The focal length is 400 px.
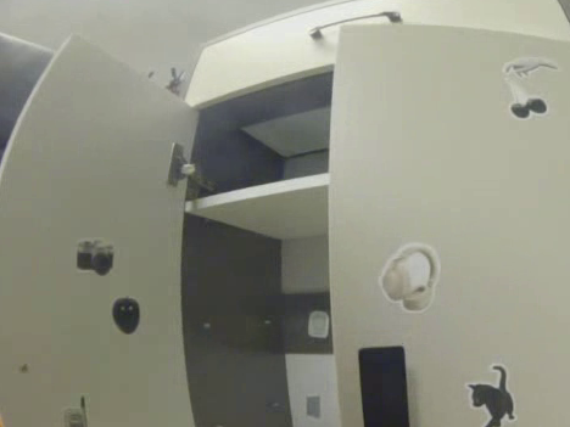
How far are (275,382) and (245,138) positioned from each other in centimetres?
45.4

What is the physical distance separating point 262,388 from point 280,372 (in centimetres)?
6.1

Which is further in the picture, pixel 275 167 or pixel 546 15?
pixel 275 167

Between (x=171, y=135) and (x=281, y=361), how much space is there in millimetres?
446

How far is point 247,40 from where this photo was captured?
0.541 m

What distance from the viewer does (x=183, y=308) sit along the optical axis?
45.7cm

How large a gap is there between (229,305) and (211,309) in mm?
42

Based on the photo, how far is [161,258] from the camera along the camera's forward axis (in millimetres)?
435

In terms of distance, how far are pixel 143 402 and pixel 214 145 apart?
38.1 cm

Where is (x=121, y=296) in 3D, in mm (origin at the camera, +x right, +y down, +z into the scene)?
(-171, 81, 369)

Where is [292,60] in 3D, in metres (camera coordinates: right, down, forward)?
(-0.006, -0.221, 0.471)

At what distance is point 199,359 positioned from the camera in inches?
18.20

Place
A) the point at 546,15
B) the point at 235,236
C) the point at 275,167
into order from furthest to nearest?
1. the point at 275,167
2. the point at 235,236
3. the point at 546,15

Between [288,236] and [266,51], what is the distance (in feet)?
1.116

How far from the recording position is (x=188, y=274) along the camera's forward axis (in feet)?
1.577

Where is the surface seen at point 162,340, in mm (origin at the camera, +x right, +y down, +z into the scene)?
(-146, 148, 409)

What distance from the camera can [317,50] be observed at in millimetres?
459

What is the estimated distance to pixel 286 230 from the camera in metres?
0.616

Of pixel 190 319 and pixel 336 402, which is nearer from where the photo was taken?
pixel 190 319

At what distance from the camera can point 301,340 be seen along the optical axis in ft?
2.115

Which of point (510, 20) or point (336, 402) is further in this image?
point (336, 402)

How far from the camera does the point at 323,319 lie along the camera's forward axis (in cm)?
64.1

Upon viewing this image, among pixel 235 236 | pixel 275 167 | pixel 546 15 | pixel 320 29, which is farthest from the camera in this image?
pixel 275 167
